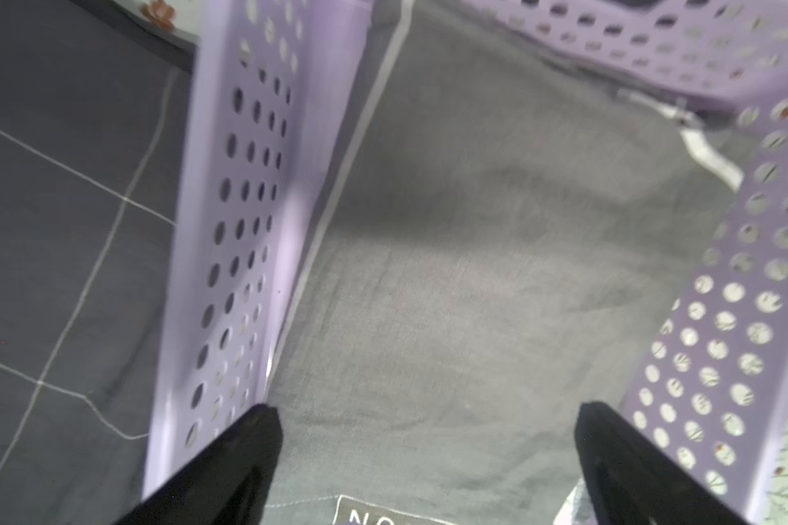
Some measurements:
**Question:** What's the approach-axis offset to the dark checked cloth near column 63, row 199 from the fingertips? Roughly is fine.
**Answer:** 9 cm

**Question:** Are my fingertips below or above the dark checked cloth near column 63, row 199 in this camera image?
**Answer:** below

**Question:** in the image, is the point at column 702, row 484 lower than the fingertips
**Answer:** yes

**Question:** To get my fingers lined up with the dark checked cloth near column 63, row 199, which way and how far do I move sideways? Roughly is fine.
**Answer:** 18 cm left

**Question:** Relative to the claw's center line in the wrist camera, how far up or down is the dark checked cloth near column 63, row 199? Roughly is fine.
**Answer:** 3 cm up

